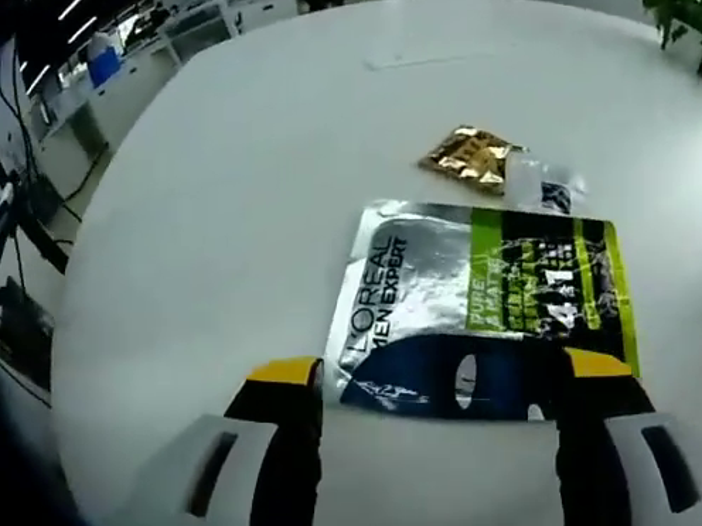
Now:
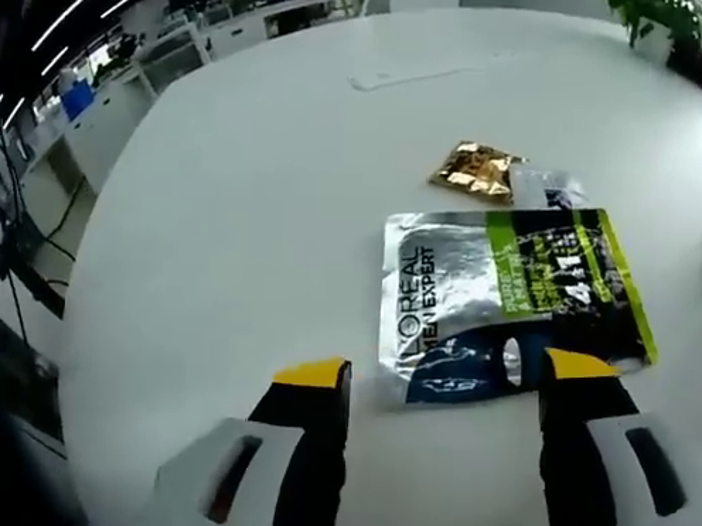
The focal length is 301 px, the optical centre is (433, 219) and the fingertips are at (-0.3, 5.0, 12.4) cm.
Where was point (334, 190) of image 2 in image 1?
[323, 168]
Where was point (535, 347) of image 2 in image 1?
[497, 367]
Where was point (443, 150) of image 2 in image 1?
[441, 134]
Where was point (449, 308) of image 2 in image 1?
[407, 308]
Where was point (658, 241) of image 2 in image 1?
[667, 254]
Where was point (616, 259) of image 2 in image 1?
[616, 280]
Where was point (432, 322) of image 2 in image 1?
[387, 320]
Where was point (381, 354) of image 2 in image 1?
[328, 345]
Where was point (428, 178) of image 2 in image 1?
[417, 160]
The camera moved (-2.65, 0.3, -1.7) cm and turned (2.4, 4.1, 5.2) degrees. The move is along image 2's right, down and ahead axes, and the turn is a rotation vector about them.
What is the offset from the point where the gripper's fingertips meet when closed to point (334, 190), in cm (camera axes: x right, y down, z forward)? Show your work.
In image 1: (323, 168)
Lens distortion: too large to triangulate
Depth ~ 22.2 cm
Right of the camera ~ -7.6 cm
Down from the camera ~ -2.3 cm
Offset = (right, down, depth) - fingertips = (-7.6, -2.3, 22.2) - (-0.3, 5.0, 12.4) = (-7.3, -7.3, 9.8) cm
Between the fingers? no
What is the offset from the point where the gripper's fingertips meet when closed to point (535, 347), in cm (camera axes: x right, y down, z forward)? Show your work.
In image 1: (497, 367)
Lens distortion: too large to triangulate
Depth ~ 14.0 cm
Right of the camera ~ 5.3 cm
Down from the camera ~ 6.6 cm
Offset = (right, down, depth) - fingertips = (5.3, 6.6, 14.0) - (-0.3, 5.0, 12.4) = (5.6, 1.6, 1.6) cm
Between the fingers? no
